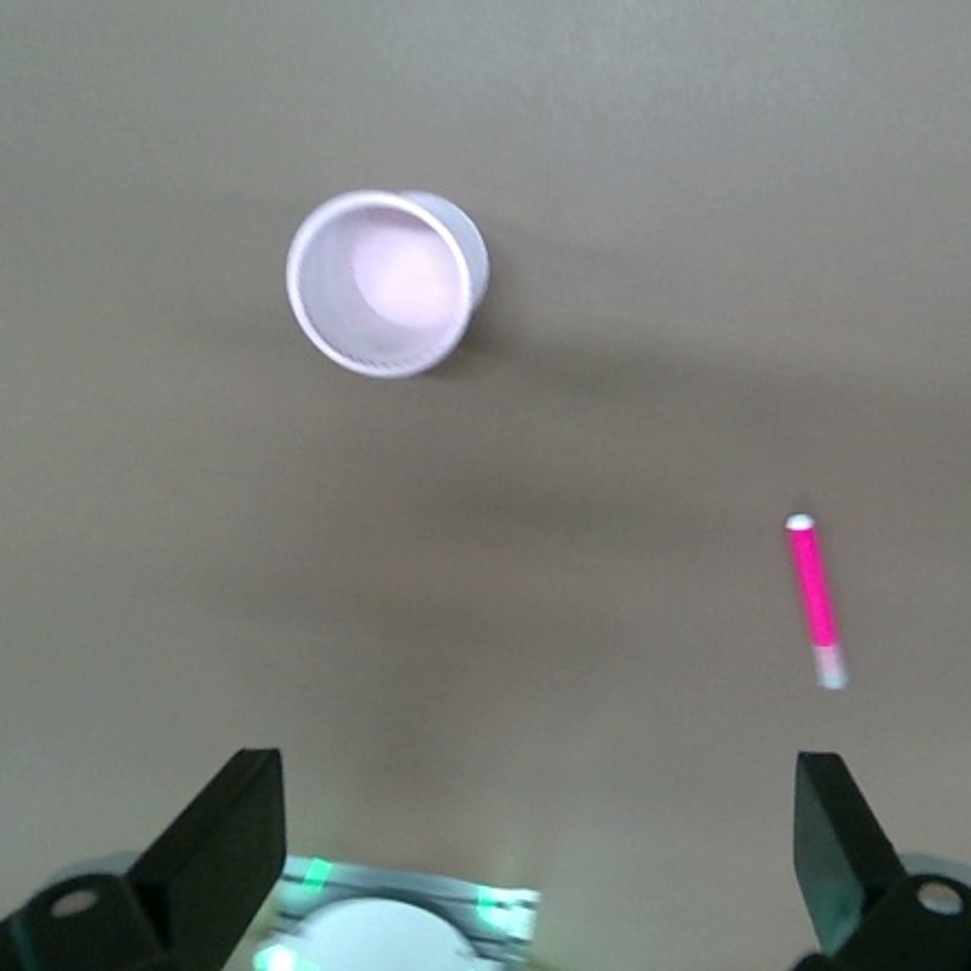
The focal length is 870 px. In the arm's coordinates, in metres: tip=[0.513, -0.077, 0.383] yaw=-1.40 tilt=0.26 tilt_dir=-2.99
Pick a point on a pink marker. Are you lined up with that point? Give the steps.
Pink marker: pixel (802, 535)
Spot straight below the gripper: (582, 330)
Gap right in the image ≈ 0.141 m
Gap up in the image ≈ -0.138 m
Image right, in the arm's axes = (cos(yaw), sin(yaw)) = (cos(-1.40), sin(-1.40)) = (0.170, -0.985)
Image up, in the arm's axes = (-sin(yaw), cos(yaw)) = (0.985, 0.170)
Move = gap right * image right + gap up * image up = 0.141 * (0.170, -0.985) + (-0.138) * (0.985, 0.170) = (-0.112, -0.162) m
Goal = tip + move = (0.513, -0.077) + (-0.112, -0.162) = (0.401, -0.239) m
Length of the move = sqrt((-0.112)^2 + (-0.162)^2) = 0.197 m
Lined up (within 0.02 m)? 0.197 >= 0.02, so no
